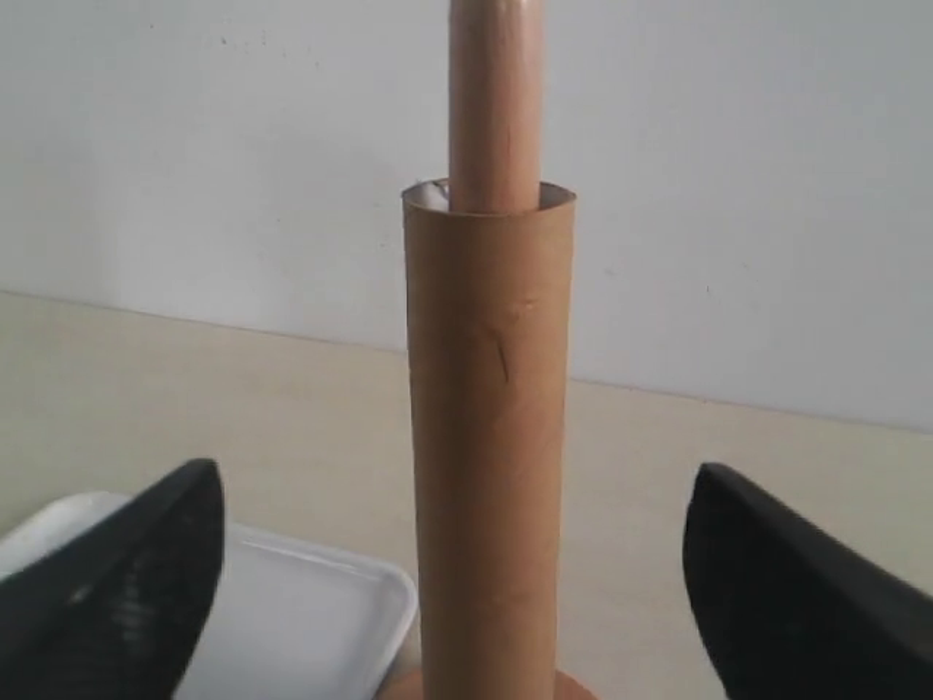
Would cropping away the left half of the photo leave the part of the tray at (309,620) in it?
no

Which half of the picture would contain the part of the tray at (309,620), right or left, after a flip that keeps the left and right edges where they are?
left

